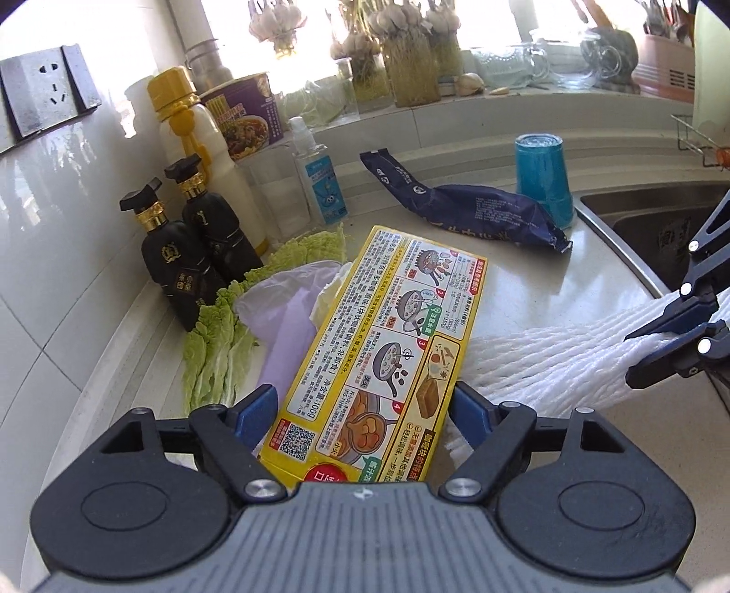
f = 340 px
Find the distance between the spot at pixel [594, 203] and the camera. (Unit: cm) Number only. 31.0
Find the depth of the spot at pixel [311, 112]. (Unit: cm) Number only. 40.8
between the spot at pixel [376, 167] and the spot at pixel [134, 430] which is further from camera spot at pixel [376, 167]
